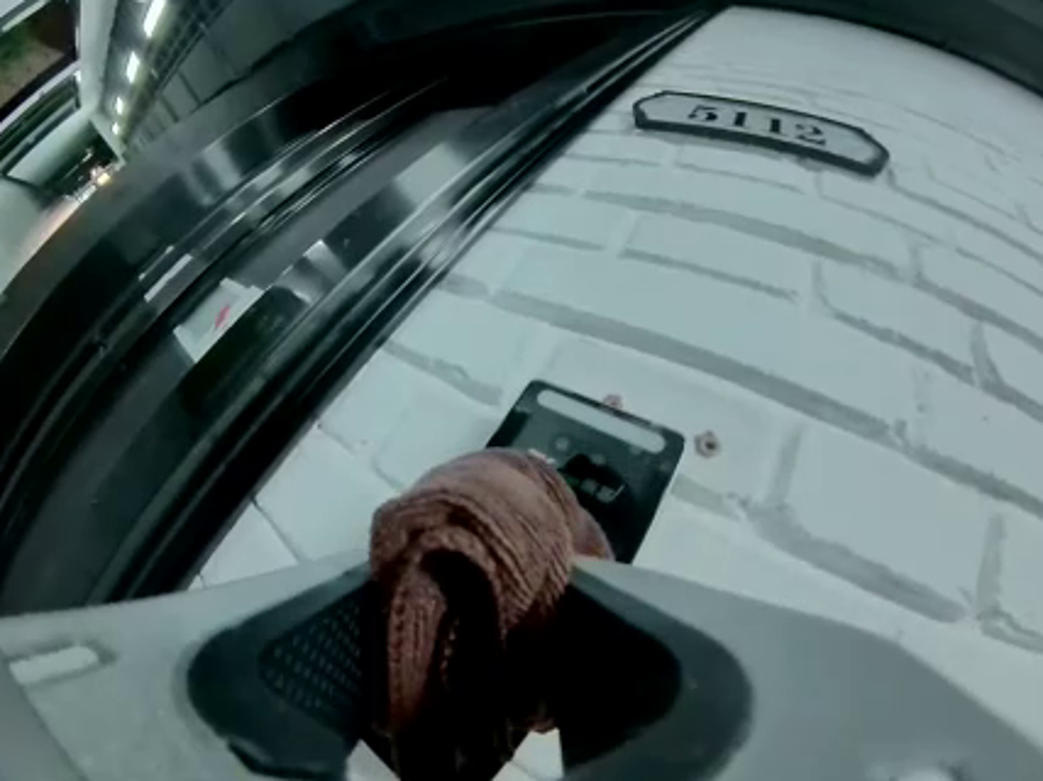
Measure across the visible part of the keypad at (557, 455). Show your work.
Actual span ≈ 6.9 cm
Opposite edges: (500, 429), (660, 502)
Span in pixels = √((660 - 500)² + (502 - 429)²) = 176 px
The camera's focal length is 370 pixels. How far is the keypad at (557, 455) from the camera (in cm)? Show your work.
Distance from the camera = focal length · actual span / span in pixels = 370 · 6.9 / 176 = 14.5 cm
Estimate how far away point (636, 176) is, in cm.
27.9
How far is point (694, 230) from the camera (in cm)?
22.5
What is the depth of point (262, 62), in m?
2.194
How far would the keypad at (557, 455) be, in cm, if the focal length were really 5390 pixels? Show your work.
Distance from the camera = focal length · actual span / span in pixels = 5390 · 6.9 / 176 = 211.3 cm
